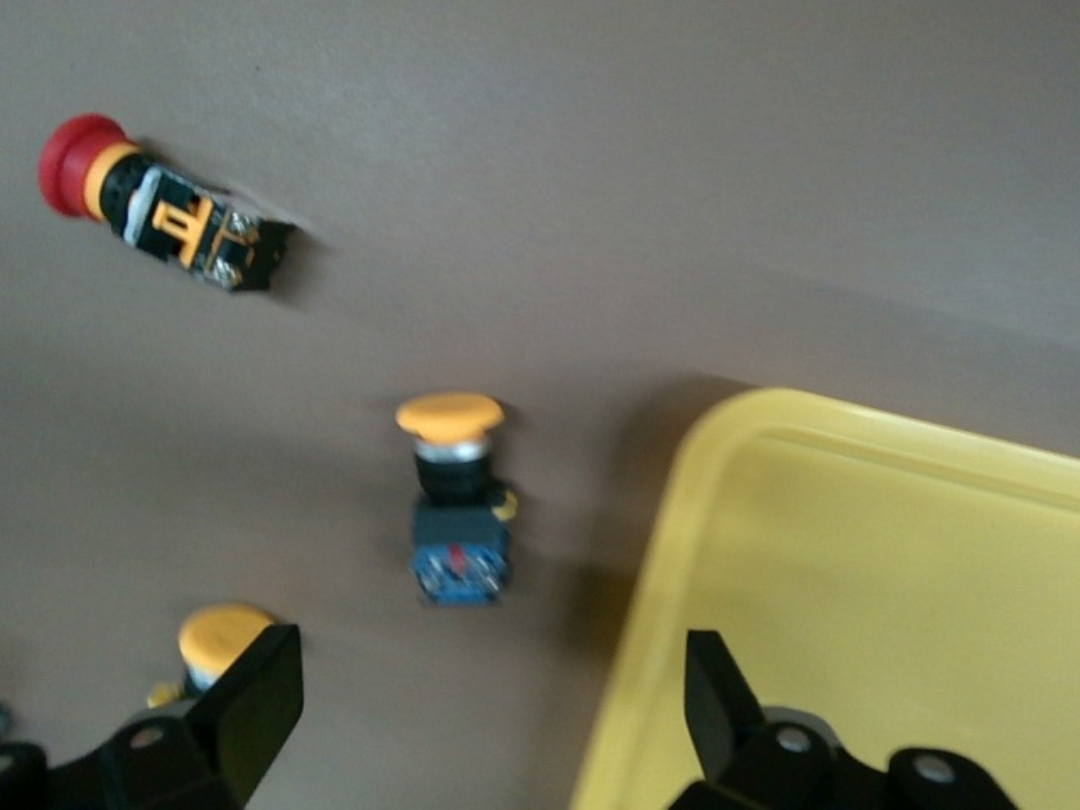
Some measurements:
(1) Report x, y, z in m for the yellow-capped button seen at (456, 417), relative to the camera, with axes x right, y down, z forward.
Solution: [-0.032, 0.004, 0.240]
